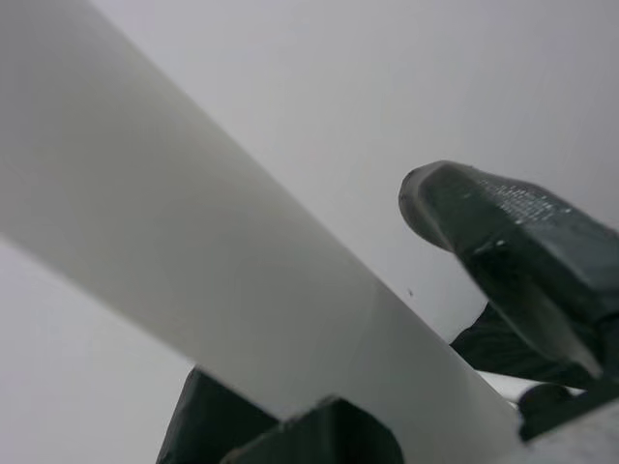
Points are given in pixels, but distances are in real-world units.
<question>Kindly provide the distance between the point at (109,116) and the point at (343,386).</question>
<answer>About 0.116 meters</answer>
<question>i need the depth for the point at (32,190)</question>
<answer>About 0.113 meters</answer>
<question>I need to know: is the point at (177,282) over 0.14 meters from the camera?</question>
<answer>No</answer>
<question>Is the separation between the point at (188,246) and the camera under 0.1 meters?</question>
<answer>Yes</answer>
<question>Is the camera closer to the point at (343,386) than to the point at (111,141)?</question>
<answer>Yes</answer>
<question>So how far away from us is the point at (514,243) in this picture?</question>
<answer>About 0.076 meters</answer>
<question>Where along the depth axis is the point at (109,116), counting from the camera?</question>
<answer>About 0.134 meters</answer>
